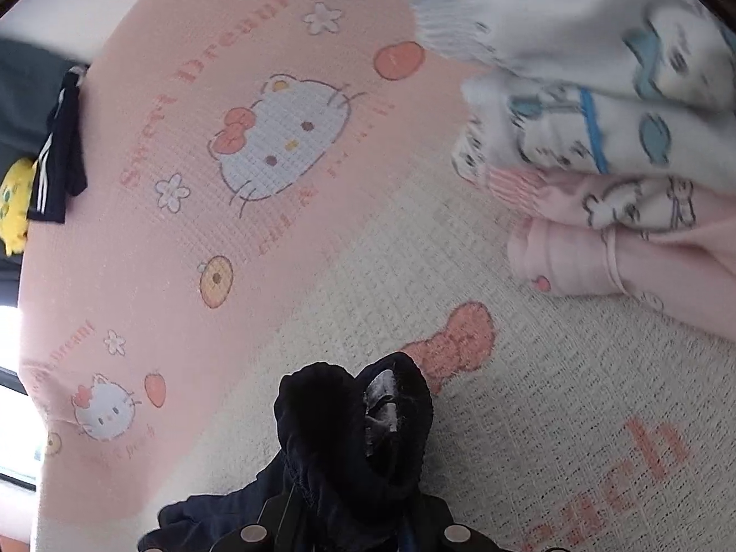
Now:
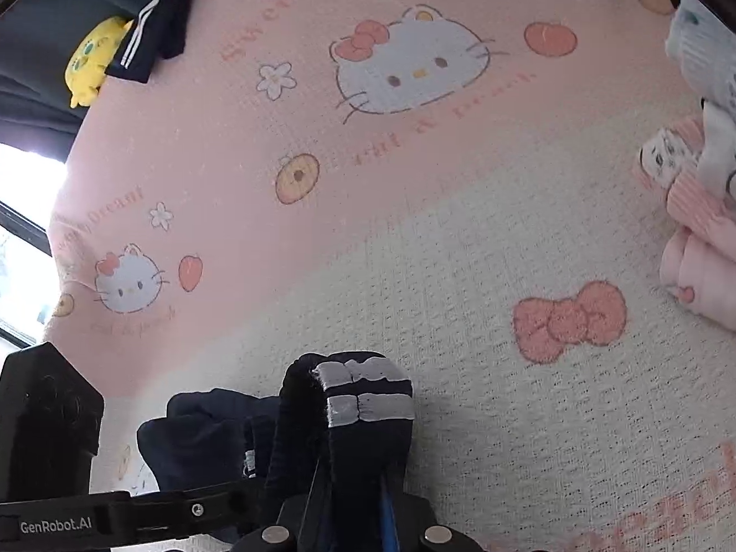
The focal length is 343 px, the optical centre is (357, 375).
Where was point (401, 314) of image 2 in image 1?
hidden
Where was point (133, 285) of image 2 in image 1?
[110, 412]
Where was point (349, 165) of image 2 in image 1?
[255, 256]
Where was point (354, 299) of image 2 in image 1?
hidden
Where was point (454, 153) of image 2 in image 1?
[332, 217]
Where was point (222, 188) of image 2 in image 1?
[158, 306]
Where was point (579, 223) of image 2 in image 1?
[439, 251]
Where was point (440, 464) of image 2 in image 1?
hidden
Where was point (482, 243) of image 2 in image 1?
[362, 304]
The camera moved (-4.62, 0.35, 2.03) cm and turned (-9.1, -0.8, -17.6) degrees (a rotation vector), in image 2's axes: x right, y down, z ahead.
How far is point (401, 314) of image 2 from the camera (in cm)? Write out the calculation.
In image 1: hidden, so can't triangulate
Depth by eye: about 18.8 cm
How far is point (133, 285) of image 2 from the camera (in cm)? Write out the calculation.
In image 1: (110, 412)
Lens distortion: too large to triangulate
Depth by eye: about 45.4 cm
